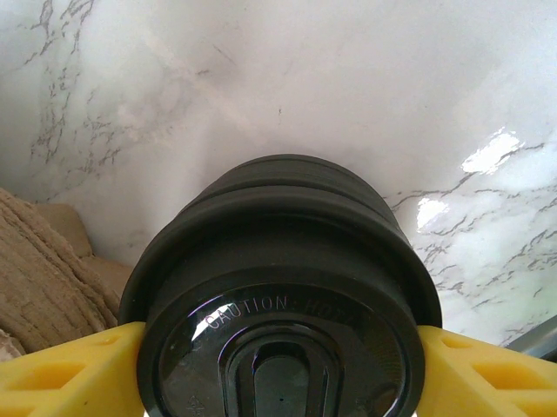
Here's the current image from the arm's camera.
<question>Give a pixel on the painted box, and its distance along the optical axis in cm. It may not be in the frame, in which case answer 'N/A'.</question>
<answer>N/A</answer>
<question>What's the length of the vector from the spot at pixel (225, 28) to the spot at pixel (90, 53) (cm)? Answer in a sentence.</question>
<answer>The spot at pixel (225, 28) and the spot at pixel (90, 53) are 5.9 cm apart.</answer>
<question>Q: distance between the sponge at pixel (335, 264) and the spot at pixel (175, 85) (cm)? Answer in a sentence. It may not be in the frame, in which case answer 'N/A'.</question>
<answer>N/A</answer>
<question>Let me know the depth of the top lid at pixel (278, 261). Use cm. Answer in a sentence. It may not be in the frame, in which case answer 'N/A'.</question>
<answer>The camera sees the top lid at pixel (278, 261) at a depth of 7.3 cm.</answer>
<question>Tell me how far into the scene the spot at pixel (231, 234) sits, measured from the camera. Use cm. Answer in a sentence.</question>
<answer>The depth of the spot at pixel (231, 234) is 8.3 cm.</answer>
